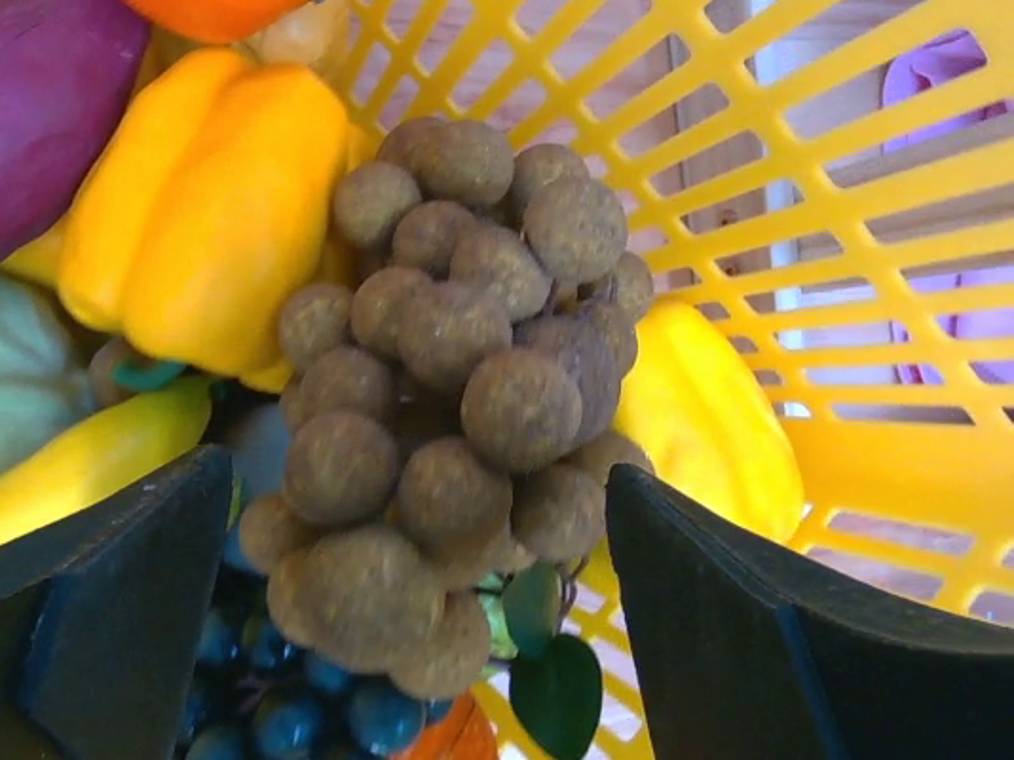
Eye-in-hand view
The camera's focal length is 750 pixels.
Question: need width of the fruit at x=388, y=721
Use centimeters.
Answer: About 1.7 cm, judging by the image.

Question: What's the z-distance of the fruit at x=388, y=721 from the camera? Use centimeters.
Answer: I'd estimate 17.3 cm.

